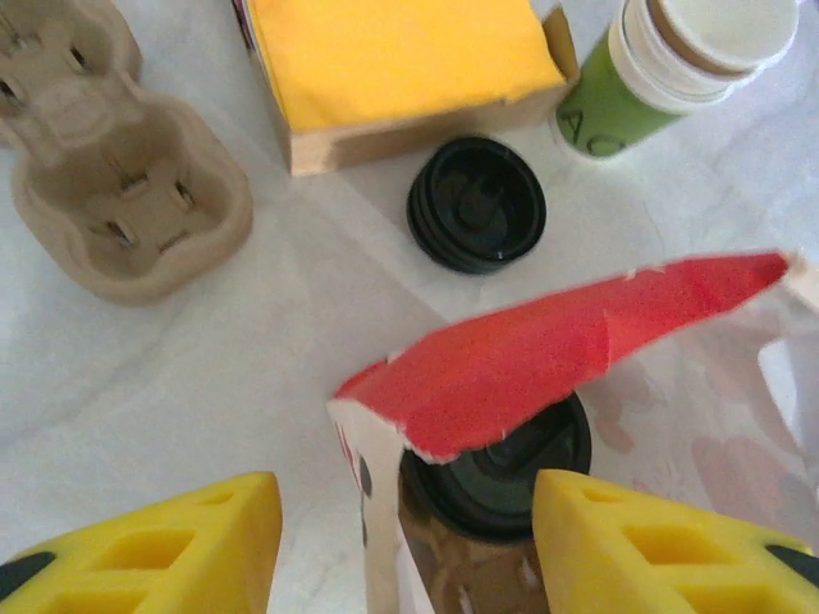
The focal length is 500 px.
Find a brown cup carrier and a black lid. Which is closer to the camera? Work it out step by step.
Brown cup carrier: at (132, 195), depth ≈ 30.4 cm
Black lid: at (476, 207), depth ≈ 34.2 cm
Comparison: 30.4 < 34.2
Answer: brown cup carrier
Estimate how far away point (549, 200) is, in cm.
38.9
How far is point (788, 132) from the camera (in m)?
0.455
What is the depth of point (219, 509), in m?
0.075
